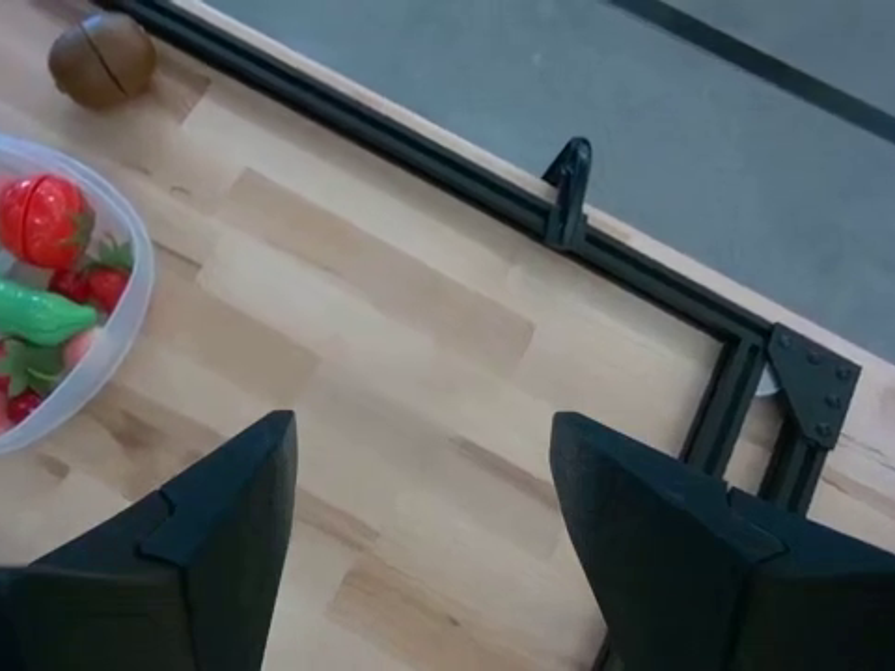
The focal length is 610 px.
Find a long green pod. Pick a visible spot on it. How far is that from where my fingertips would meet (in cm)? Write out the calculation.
Where the fingertips would meet: pixel (442, 439), depth ≈ 10.9 cm
Long green pod: pixel (23, 308), depth ≈ 33.1 cm
Forward = object depth − fingertip depth = 33.1 − 10.9 = 22.2 cm
Right of the fingertips ≈ -20.9 cm
Down from the fingertips ≈ -3.4 cm
Total distance = √(forward² + right² + down²) = √(22.2² + (-20.9)² + (-3.4)²) = 30.7 cm
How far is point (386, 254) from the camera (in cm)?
39.9
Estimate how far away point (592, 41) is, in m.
1.421
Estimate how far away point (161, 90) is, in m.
0.417
